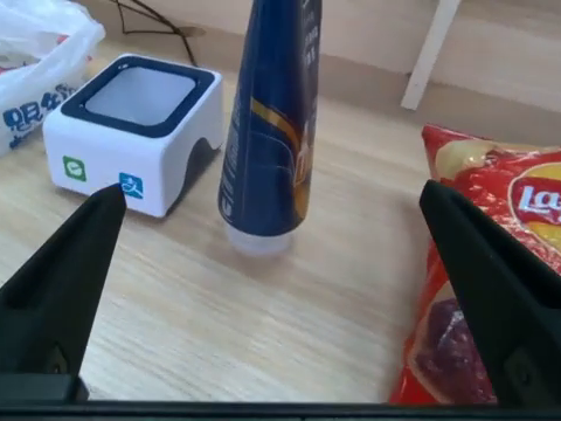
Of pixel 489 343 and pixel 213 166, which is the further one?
pixel 213 166

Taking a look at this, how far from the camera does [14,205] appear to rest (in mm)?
272

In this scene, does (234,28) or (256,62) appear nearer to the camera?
(256,62)

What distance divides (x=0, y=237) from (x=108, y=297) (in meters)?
0.10

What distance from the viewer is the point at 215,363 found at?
20.8 cm

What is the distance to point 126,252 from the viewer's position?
9.97 inches

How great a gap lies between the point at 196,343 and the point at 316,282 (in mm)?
85

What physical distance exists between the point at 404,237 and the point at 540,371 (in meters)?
0.22

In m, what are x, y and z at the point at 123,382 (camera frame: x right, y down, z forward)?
(-0.083, 0.091, 0.195)

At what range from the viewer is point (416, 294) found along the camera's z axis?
0.831ft

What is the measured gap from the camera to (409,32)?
50.1cm

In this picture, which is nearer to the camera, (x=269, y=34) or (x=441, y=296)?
(x=269, y=34)

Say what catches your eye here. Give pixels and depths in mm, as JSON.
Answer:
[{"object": "tube", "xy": [272, 129], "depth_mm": 187}, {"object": "scanner", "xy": [134, 132], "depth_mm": 247}]

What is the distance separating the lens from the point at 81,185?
0.879 ft

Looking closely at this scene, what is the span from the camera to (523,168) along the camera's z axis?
237 mm

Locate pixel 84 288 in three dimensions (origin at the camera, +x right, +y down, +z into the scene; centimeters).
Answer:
(-4.6, 1.9, 8.7)

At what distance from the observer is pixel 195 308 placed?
0.752 ft

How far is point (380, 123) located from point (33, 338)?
396 mm
